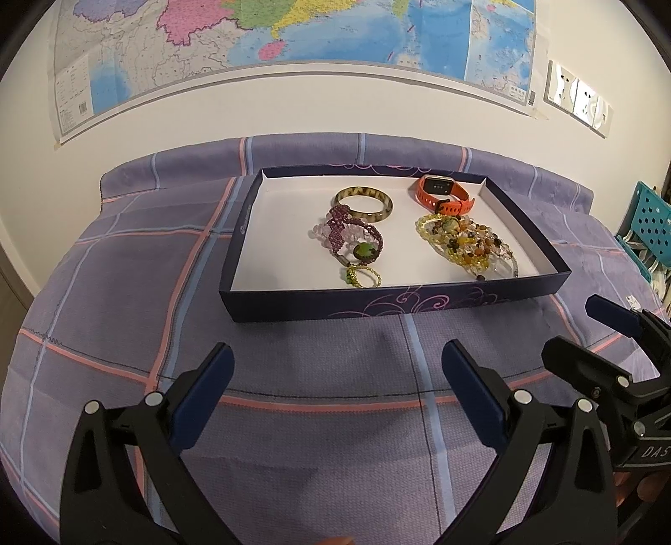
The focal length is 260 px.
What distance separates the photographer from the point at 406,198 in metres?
0.288

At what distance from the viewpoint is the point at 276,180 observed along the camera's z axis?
28.2 cm

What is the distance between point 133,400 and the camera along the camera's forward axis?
111 mm

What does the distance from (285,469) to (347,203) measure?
0.249 metres

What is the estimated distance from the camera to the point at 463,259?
0.696 feet

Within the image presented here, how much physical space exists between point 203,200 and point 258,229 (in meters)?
0.103

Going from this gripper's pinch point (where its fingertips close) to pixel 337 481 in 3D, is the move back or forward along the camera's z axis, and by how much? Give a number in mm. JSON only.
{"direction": "back", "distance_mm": 32}

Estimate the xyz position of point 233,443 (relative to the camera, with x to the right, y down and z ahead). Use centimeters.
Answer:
(-5.6, 9.4, 10.8)

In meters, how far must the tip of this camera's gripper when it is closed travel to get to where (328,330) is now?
0.037

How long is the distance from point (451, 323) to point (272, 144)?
1.064ft

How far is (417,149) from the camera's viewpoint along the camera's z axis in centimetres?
34.3

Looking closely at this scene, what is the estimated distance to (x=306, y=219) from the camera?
249 millimetres

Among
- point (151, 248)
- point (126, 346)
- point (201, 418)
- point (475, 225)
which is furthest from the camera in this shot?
point (475, 225)

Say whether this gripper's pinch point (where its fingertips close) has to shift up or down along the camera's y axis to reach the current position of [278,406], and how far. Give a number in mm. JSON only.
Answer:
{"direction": "down", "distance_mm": 41}

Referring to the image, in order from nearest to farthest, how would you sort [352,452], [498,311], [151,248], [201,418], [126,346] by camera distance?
[201,418], [352,452], [126,346], [498,311], [151,248]

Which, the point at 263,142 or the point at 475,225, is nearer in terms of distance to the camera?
the point at 475,225

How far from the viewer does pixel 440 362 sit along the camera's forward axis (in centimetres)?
15.1

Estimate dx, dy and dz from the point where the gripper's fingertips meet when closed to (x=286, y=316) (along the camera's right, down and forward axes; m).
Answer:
(-0.033, -0.005, 0.034)

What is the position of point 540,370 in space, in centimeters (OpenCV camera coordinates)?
(15.3, 7.5, 13.8)

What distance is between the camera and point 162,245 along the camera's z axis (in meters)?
0.212

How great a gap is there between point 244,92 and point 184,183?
171 mm

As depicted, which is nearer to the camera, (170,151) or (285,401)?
(285,401)

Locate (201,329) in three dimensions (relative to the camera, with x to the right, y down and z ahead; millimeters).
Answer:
(-93, 40, 158)

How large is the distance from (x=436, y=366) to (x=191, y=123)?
0.442 metres

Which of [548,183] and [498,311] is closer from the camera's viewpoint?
[498,311]

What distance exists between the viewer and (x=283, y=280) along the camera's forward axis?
0.634ft

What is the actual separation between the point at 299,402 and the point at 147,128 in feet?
1.512
